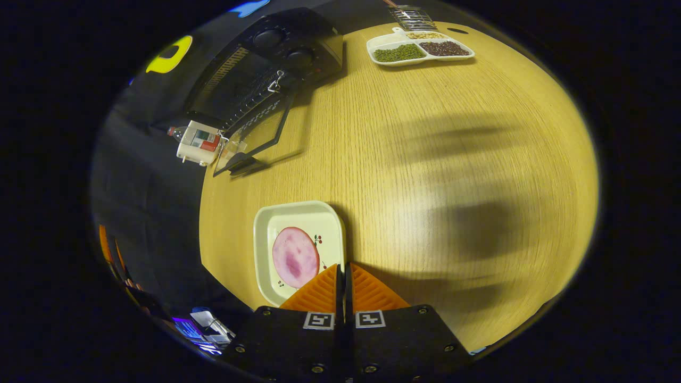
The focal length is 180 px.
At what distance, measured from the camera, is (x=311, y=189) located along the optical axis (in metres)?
0.189

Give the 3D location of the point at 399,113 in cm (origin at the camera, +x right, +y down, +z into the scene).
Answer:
(5.9, -9.4, 14.6)

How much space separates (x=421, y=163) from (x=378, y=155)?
0.134ft

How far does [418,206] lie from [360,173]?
0.211ft

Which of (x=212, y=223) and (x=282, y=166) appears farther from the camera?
(x=212, y=223)

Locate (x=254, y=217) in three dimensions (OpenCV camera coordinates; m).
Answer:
(-0.141, 0.040, 0.248)

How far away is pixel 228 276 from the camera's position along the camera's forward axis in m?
0.287

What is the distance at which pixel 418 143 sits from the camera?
0.432 ft

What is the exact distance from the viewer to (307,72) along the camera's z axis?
0.189 meters

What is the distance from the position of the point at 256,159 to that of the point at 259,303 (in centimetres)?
27.3

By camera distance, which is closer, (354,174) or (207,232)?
(354,174)

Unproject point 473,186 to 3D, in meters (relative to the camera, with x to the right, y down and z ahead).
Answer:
(0.100, -0.008, 0.101)

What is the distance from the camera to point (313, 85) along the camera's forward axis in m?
0.227

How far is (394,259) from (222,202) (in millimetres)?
414

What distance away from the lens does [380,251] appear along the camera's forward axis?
133 mm

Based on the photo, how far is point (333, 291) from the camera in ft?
0.319

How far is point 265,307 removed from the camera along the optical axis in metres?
0.064

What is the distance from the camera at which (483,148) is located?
0.321 feet

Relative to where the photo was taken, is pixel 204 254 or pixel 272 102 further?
pixel 204 254

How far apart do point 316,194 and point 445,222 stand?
0.425 feet

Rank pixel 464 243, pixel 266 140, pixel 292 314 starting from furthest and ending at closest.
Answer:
pixel 266 140, pixel 464 243, pixel 292 314

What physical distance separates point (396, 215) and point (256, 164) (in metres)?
0.221

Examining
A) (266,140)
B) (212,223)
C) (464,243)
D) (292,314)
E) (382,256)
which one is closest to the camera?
(292,314)
